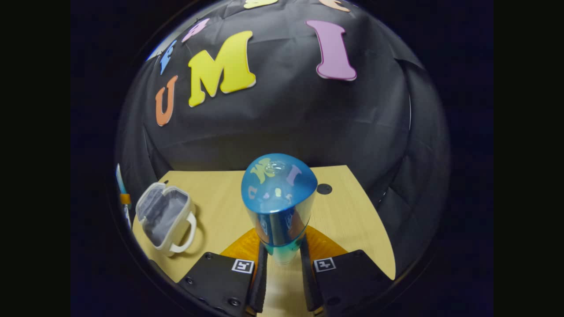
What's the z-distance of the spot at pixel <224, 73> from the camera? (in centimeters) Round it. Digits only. 44
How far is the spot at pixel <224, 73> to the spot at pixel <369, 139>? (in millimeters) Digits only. 724
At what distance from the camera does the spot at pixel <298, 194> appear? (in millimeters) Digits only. 68
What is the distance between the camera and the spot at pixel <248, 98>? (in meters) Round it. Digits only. 0.50
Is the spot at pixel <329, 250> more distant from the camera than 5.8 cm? yes
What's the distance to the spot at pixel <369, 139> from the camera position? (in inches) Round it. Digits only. 22
